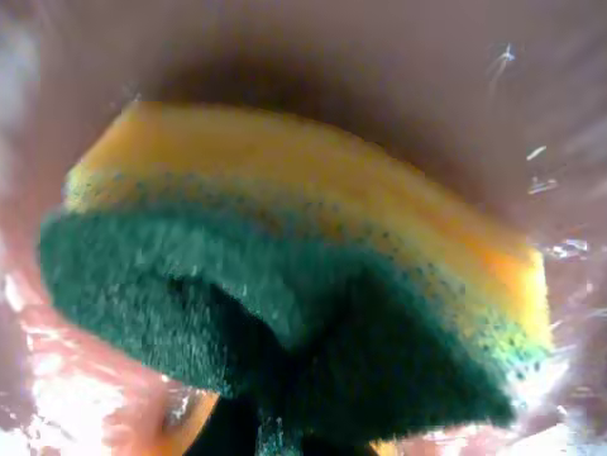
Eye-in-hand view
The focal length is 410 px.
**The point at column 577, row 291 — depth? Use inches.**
That's 3.3 in.

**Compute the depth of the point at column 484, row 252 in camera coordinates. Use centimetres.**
Looks like 7.3 cm.

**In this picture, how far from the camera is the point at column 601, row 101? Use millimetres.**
69 mm or so.

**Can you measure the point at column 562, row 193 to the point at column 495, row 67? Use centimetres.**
Close to 2.6 cm.

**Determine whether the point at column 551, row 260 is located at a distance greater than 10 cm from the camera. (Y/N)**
N

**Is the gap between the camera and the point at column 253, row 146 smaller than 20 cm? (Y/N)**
Y

